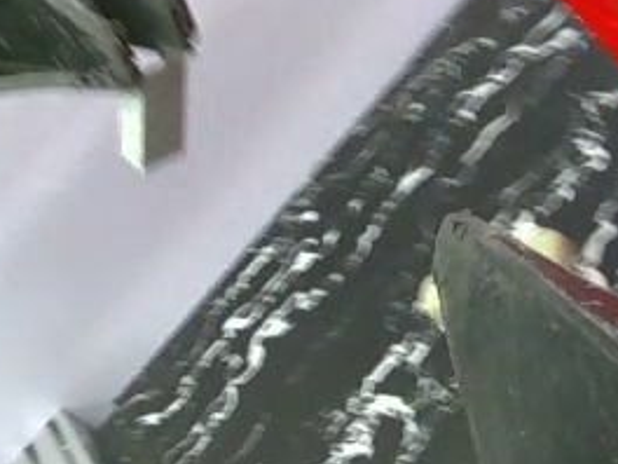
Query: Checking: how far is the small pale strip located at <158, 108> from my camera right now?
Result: 192 mm
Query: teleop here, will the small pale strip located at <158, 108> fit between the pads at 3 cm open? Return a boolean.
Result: true
